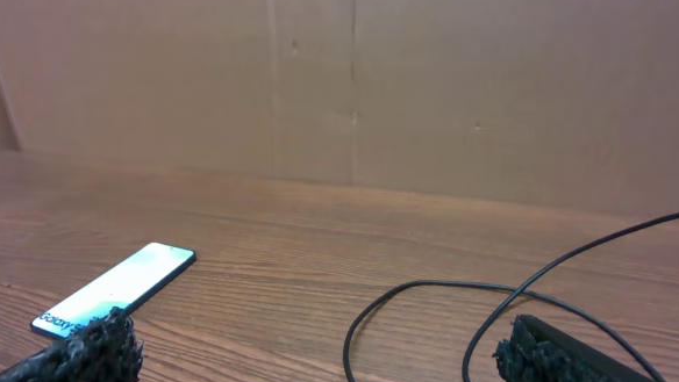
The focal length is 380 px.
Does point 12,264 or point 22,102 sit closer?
point 12,264

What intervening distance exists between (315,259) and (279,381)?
0.562ft

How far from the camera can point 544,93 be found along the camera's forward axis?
53.1 cm

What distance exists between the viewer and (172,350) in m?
0.327

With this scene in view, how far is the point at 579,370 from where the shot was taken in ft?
0.235

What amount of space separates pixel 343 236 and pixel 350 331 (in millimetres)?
180

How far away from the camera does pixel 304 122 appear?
2.116ft

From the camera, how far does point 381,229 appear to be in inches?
20.49

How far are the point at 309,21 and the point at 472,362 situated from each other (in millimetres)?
512

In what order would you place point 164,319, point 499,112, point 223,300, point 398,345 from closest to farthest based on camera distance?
point 398,345 → point 164,319 → point 223,300 → point 499,112

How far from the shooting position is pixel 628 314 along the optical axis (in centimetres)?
36.8

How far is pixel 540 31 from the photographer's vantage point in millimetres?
507

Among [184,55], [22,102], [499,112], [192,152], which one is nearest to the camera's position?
[499,112]

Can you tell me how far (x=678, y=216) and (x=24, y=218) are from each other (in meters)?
0.952

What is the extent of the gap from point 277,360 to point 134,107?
2.056 ft

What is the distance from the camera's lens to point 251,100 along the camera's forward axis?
658 millimetres

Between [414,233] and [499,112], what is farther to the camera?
[499,112]

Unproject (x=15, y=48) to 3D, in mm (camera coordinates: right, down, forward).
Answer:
(-677, -299, 764)

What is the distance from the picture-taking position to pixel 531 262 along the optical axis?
17.49 inches

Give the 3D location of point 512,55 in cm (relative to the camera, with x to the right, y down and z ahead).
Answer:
(23.7, -18.7, 52.6)

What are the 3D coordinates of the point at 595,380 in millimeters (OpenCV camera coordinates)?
(45, 34, 67)

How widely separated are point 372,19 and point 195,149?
40.7cm

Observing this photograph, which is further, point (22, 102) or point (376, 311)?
point (22, 102)
